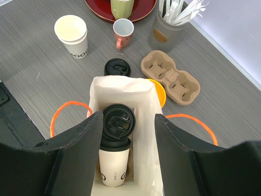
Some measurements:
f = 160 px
In this image, the white paper bag located at <122, 88> sits on the gripper's left.
Along the gripper's pointing direction, the white paper bag located at <122, 88> lies ahead of the fingertips by 12.7 centimetres.
